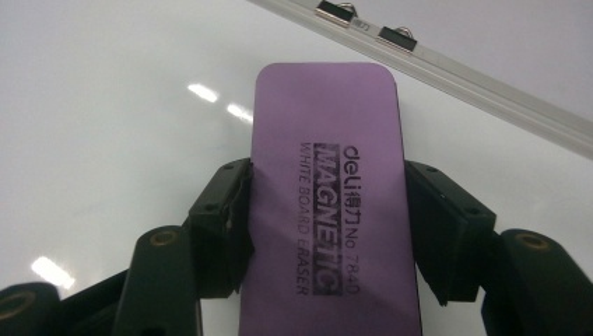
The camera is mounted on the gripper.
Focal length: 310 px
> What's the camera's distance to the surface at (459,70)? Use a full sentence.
The z-distance from the camera to the surface at (459,70) is 14.4 cm.
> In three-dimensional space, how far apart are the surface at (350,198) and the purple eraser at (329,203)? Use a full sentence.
Measured point to point, the surface at (350,198) and the purple eraser at (329,203) are 0.6 cm apart.
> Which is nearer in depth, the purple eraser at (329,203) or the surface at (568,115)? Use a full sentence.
The nearer to the camera, of the purple eraser at (329,203) and the surface at (568,115), is the purple eraser at (329,203).
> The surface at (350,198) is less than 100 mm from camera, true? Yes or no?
Yes
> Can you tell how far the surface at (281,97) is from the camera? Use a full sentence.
From the lens, the surface at (281,97) is about 9.2 cm away.
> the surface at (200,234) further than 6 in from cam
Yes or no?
No
